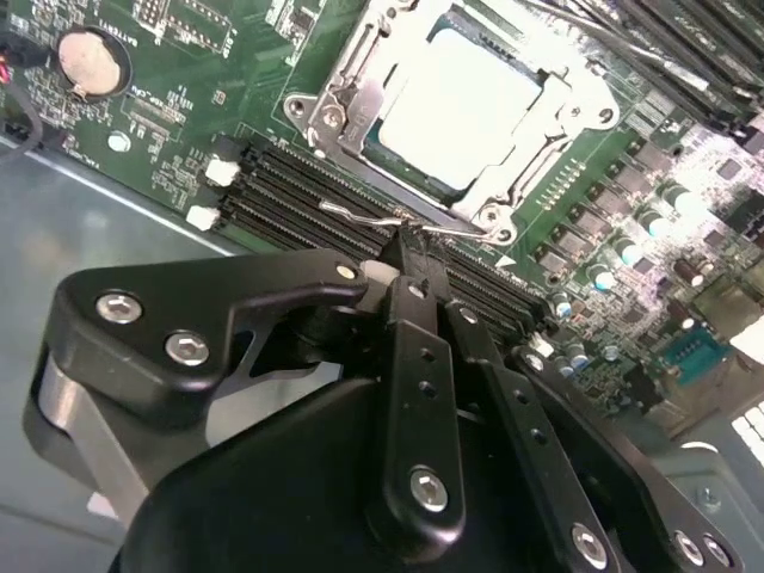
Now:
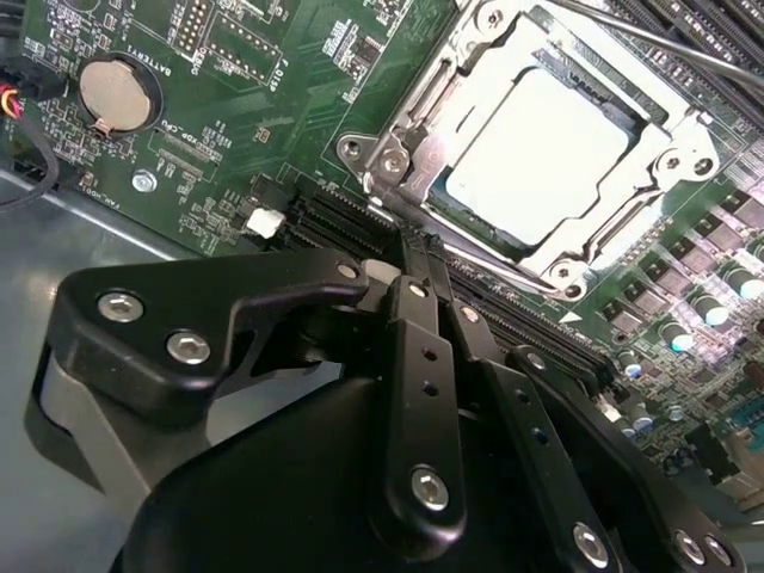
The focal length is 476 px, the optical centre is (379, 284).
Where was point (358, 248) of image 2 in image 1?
[309, 198]
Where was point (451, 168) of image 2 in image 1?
[382, 121]
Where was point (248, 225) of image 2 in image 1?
[207, 174]
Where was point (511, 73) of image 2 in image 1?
[425, 33]
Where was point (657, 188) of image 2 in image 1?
[565, 135]
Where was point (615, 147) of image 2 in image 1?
[523, 99]
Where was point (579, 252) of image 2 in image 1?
[504, 197]
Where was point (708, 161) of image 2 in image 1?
[610, 111]
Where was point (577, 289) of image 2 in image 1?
[507, 233]
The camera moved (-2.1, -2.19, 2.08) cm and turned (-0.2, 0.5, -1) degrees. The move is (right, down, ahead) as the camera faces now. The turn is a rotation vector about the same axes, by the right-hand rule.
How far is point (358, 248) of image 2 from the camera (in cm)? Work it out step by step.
In image 1: (309, 198)
Lens distortion: small
With the camera's turn undone = (309, 198) rotated by (0.2, -0.5, 1) degrees = (306, 195)
Parallax in y = 195 - 248 = -53 px
Pixels from centre = 195 - 284 = -89 px
Depth = (focal length · move down - pixels from centre · move ahead) / parallax = (476 · (-2.19) - (-89) · 2.08) / (-53) = (-1042.44 - (-185.12)) / (-53) = -857.32 / (-53) = 16.2 cm
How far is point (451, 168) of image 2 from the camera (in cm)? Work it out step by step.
In image 1: (382, 121)
Lens distortion: small
With the camera's turn undone = (382, 121) rotated by (0.2, -0.5, 1) degrees = (381, 119)
Parallax in x = 381 - 451 = -70 px
Pixels from centre = 381 - 379 = 2 px
Depth = (focal length · move right - pixels from centre · move ahead) / parallax = (476 · (-2.1) - 2 · 2.08) / (-70) = (-999.6 - 4.16) / (-70) = -1003.76 / (-70) = 14.3 cm
